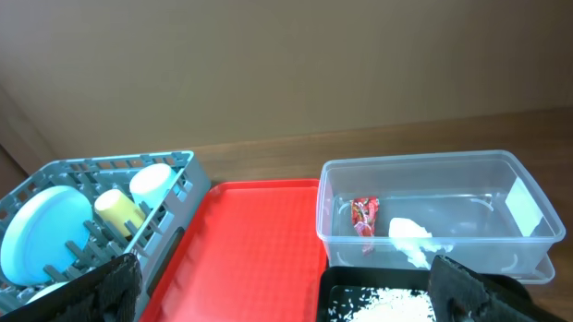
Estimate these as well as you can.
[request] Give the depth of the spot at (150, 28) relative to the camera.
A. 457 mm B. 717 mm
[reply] B.
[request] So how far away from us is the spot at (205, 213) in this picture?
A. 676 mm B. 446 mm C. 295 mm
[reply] A.
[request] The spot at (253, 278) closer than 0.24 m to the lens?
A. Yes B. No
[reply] B.
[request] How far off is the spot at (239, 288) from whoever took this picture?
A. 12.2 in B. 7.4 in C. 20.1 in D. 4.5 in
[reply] C.
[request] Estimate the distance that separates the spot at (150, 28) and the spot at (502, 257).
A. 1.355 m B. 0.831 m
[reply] B.
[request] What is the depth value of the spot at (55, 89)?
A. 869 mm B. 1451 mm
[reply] A.
